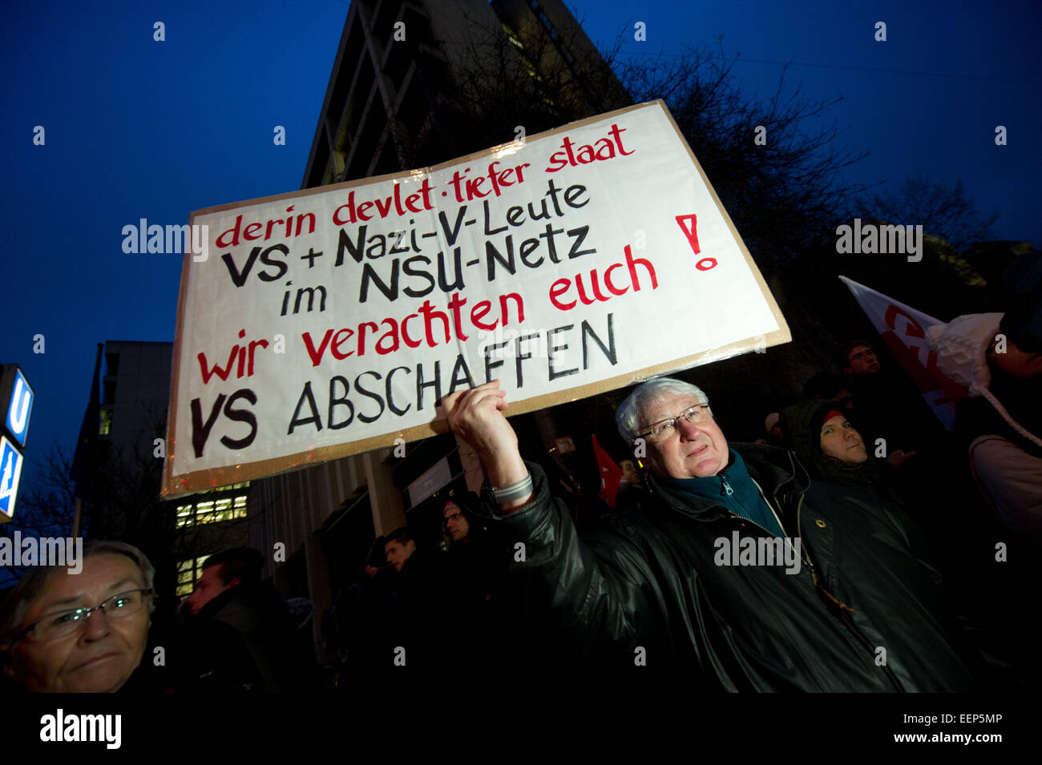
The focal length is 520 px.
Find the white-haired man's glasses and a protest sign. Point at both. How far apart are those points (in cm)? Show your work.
White-haired man's glasses: pixel (671, 423), depth ≈ 83.9 cm
Protest sign: pixel (450, 294), depth ≈ 82.1 cm
Offset in the image plane ≈ 40.6 cm
Depth offset = 83.9 − 82.1 = 1.8 cm
Distance = √(offset in the image plane² + depth offset²) = √(40.6² + 1.8²) = 40.6 cm
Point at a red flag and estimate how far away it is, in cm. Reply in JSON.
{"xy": [910, 348], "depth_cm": 156.6}
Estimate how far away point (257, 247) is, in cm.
91.6
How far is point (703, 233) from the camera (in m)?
0.813
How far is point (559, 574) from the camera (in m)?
0.616
